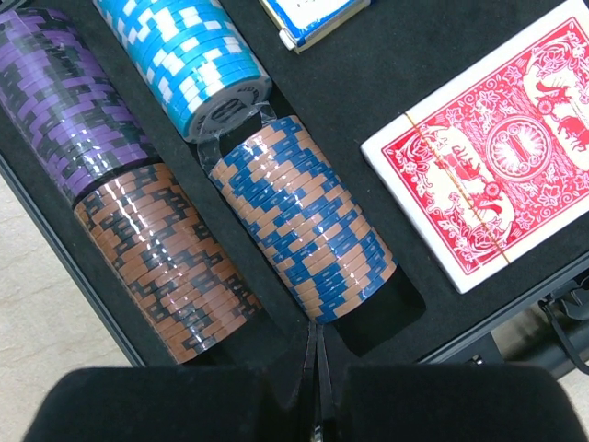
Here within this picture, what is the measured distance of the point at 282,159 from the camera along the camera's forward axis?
5.29 inches

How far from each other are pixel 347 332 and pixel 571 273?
86 millimetres

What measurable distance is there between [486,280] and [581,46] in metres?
0.09

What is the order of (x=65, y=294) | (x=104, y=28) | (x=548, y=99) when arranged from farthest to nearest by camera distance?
(x=65, y=294) → (x=104, y=28) → (x=548, y=99)

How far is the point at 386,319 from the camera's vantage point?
153 mm

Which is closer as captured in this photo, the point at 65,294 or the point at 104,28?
the point at 104,28

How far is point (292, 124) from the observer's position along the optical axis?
13.9 cm

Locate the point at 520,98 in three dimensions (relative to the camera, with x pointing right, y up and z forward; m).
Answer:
(0.078, 0.042, 0.133)

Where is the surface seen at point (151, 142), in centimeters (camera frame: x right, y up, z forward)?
(-5.4, 3.0, 15.6)

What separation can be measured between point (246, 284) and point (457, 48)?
4.55 inches

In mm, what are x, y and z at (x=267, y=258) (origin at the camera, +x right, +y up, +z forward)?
(-10, -14, 147)

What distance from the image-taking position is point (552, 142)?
0.13 m

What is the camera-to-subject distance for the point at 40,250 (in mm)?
220

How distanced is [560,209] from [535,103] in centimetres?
3.8

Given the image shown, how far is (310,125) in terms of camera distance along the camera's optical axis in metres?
0.15

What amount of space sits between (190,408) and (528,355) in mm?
188

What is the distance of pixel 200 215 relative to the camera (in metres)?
0.15

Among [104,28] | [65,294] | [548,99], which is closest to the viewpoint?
[548,99]

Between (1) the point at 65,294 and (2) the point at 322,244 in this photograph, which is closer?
(2) the point at 322,244

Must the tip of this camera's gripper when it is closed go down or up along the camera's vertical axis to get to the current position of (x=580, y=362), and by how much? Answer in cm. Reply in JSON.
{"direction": "down", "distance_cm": 2.4}

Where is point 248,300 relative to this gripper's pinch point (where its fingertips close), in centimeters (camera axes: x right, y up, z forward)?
(-2.5, 0.8, 0.3)

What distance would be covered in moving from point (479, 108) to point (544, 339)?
11.3 cm

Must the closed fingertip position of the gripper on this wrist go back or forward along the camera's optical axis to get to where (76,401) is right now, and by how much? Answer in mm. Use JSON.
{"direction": "back", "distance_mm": 113}

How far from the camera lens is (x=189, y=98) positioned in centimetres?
13.6

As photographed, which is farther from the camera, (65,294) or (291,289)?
(65,294)

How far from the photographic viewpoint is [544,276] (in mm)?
140

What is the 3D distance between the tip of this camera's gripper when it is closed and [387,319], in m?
0.03
